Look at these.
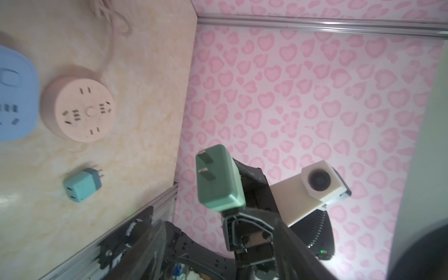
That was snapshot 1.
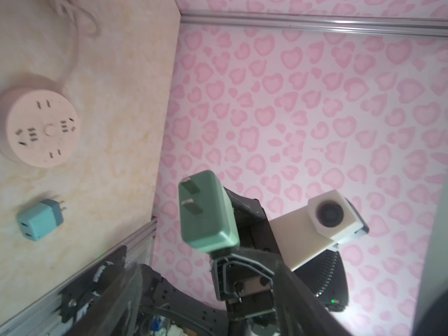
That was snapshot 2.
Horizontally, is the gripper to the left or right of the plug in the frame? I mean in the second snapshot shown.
Right.

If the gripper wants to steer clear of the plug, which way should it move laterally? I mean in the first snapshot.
Right.

